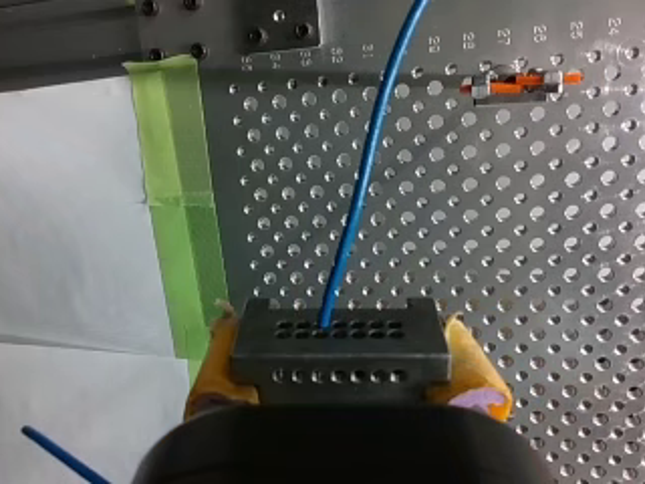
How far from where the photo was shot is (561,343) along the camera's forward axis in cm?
39.4

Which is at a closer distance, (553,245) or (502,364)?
(553,245)

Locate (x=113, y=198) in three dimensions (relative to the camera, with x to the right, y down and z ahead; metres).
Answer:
(-0.152, -0.031, 0.446)

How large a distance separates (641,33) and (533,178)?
97 mm

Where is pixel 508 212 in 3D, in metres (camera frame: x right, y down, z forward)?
(0.119, -0.019, 0.386)

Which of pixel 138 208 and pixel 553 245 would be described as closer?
pixel 553 245

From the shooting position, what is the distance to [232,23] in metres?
0.39

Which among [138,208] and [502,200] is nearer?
[502,200]

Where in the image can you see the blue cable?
[357, 192]

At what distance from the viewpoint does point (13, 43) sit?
0.44 meters

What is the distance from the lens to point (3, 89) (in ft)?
1.48

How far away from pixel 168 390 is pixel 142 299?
77 millimetres

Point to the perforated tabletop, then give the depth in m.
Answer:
(605, 253), 0.374 m

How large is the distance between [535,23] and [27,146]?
0.36 meters

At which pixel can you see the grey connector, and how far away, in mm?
[339,347], 115 mm

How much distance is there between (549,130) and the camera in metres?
0.36

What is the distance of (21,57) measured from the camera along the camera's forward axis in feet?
1.45

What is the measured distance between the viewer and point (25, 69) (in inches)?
17.40

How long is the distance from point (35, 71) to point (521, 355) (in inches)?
15.45

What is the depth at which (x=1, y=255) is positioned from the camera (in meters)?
0.49
